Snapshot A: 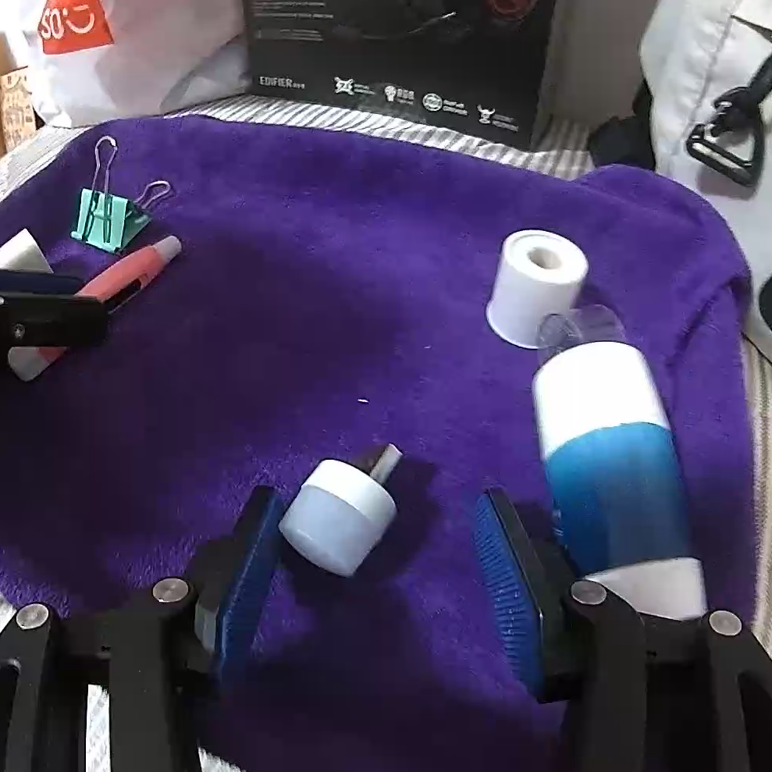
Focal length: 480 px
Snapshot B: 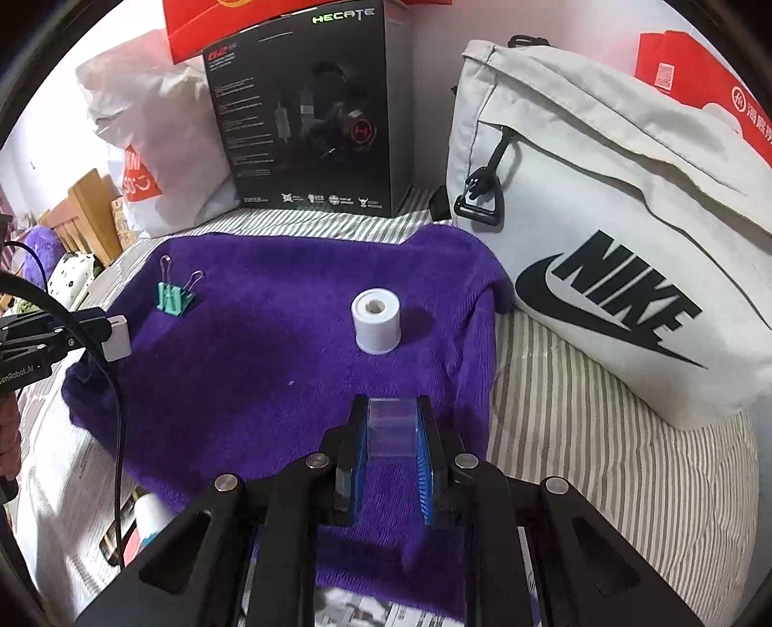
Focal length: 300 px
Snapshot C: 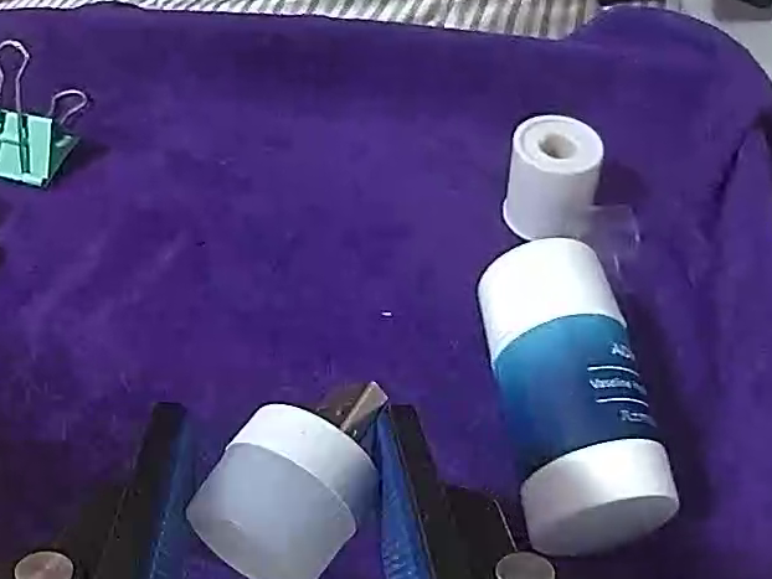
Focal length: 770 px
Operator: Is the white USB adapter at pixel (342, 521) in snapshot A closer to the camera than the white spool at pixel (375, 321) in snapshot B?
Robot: Yep
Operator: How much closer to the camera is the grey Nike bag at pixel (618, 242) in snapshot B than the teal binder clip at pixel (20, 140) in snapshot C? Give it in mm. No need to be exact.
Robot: 157 millimetres
